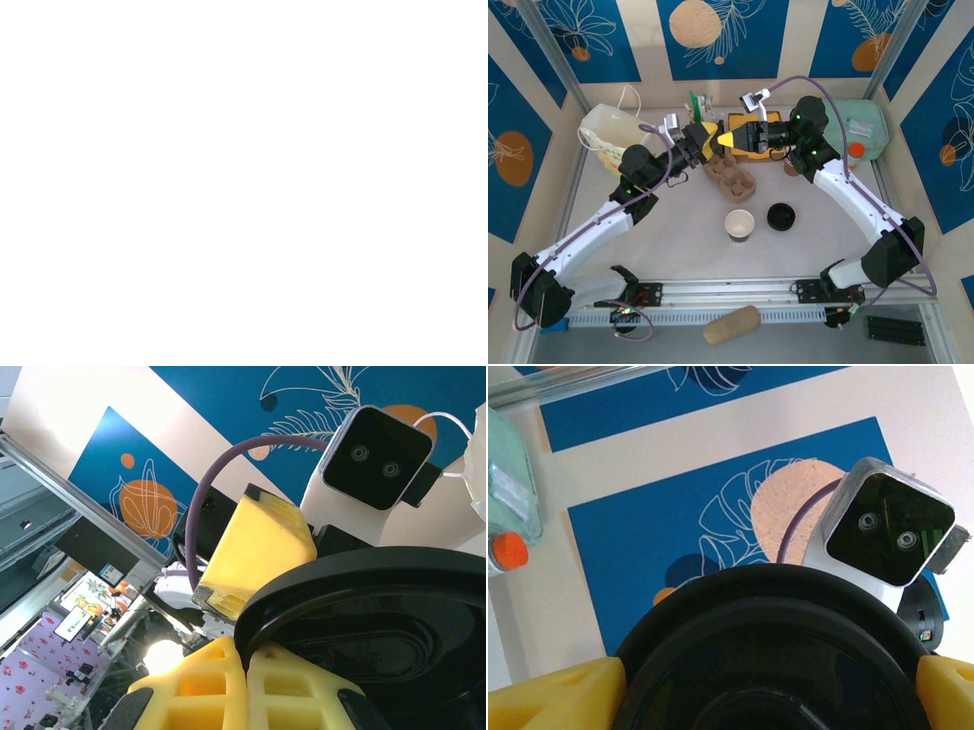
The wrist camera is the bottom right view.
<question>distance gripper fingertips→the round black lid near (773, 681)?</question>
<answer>approximately 0.8 cm</answer>
